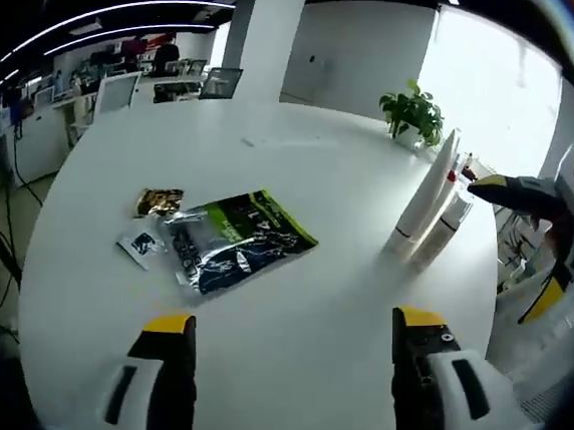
the surface at 166,151 to the surface at 207,231 dist - 24.9 cm
the surface at 232,59 to the surface at 288,192 dist - 301.7 cm
the surface at 184,86 to the surface at 148,175 dist - 287.0 cm
depth reading for the surface at 184,86 - 227.0 cm
further back: the surface at 207,231 or the surface at 148,175 - The surface at 148,175
farther item, the surface at 232,59 vs the surface at 384,217 - The surface at 232,59
the surface at 166,151 camera distance - 36.2 cm
